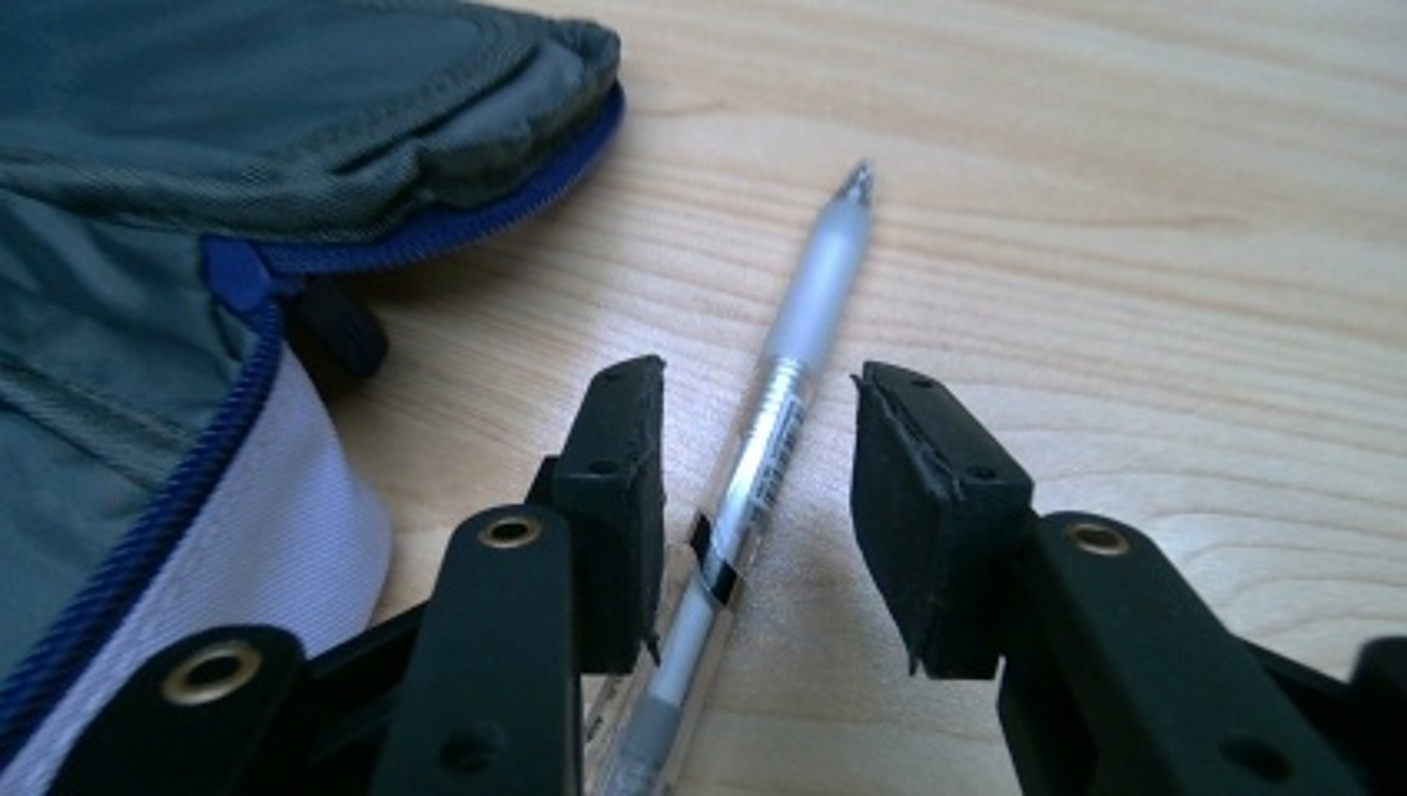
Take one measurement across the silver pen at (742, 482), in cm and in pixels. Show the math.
Physical size ≈ 1.1 cm
Opposite edges: (713, 471), (775, 494)
Apparent size = √((775 − 713)² + (494 − 471)²) = 66 px
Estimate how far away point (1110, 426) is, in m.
0.130
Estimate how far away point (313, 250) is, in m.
0.103
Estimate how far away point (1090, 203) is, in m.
0.153
